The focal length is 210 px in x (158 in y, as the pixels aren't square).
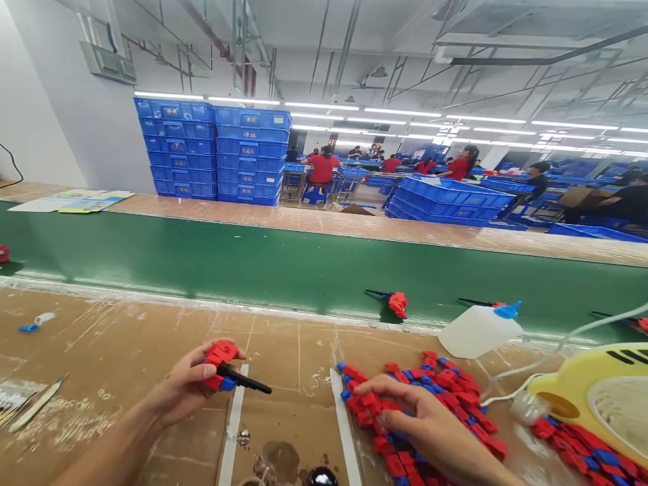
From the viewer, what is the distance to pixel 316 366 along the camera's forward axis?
16.88 inches

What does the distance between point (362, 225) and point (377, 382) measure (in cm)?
106.3

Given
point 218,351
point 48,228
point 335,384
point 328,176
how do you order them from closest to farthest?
1. point 218,351
2. point 335,384
3. point 48,228
4. point 328,176

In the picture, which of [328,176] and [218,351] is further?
[328,176]

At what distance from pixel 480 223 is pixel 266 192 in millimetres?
1640

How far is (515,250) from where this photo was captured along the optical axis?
1400 mm

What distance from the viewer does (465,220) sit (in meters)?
1.793

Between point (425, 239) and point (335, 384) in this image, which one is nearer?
point (335, 384)

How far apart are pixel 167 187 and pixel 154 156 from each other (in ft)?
0.806

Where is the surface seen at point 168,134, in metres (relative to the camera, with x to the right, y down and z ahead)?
(-0.864, -0.817, 1.012)

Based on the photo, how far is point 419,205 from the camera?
1735mm

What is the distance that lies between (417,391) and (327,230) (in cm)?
89.3

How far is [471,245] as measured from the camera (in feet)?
4.411

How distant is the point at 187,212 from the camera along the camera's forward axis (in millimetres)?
1023

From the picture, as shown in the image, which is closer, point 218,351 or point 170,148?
point 218,351

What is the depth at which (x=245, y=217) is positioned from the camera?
109.0 cm

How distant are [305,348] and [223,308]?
0.227m

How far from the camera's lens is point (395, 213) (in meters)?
2.049

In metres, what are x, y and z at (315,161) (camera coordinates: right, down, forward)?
(-0.147, -1.749, 3.472)

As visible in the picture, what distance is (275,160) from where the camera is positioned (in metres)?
1.255

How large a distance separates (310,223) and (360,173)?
2.870 meters

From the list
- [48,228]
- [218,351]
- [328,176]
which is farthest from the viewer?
[328,176]

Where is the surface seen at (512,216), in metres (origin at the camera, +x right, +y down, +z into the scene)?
(4.117, -0.792, 6.024)
